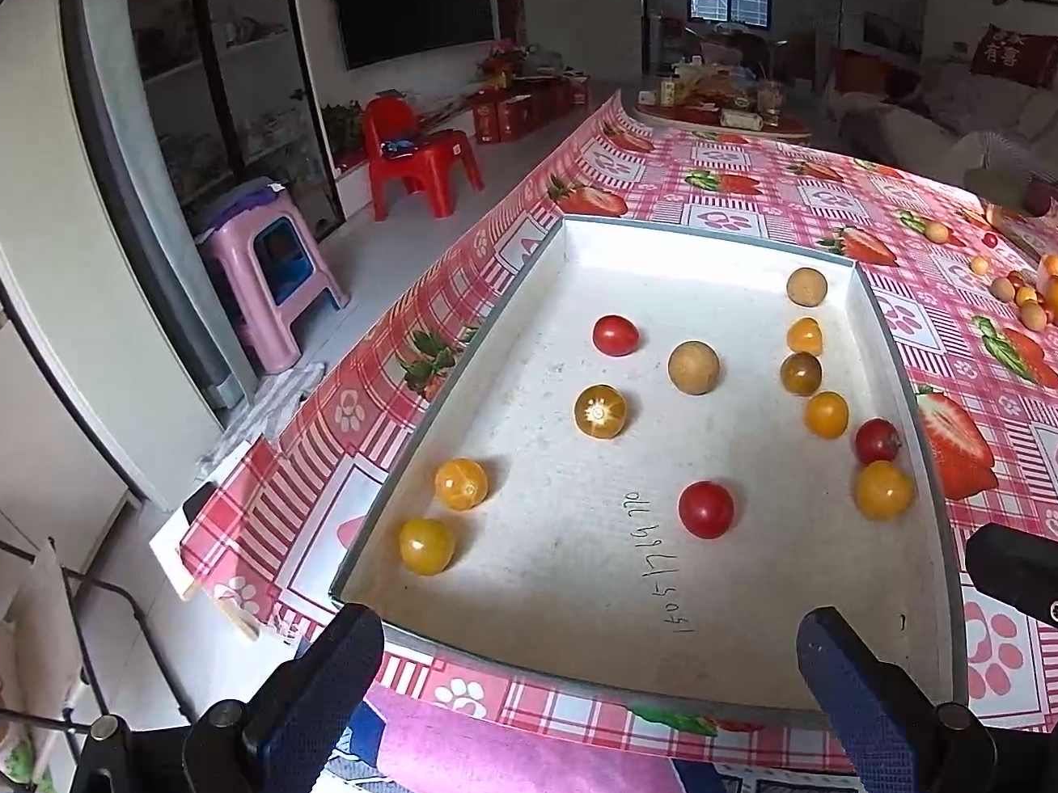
<question>Determine whether the red tomato at (705, 508) is narrower than 0.01 metres.
[a] No
[b] Yes</question>
<answer>a</answer>
<question>Compute the depth of the pink stool at (269, 260) in camera coordinates.
[a] 1.138 metres
[b] 1.665 metres
[c] 2.435 metres</question>
<answer>a</answer>
<question>What's the z-distance of the white shallow tray at (548, 584) from the camera?
[a] 0.259 metres
[b] 0.179 metres</question>
<answer>b</answer>
